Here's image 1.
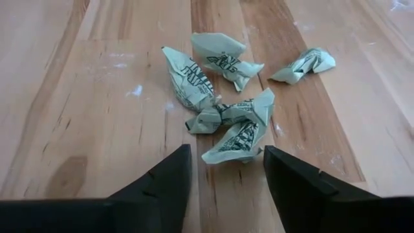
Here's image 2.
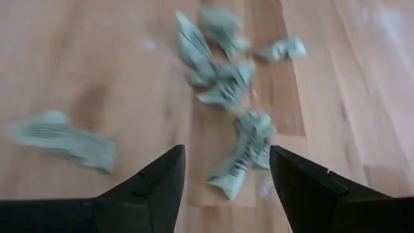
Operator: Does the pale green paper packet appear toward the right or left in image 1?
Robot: Right.
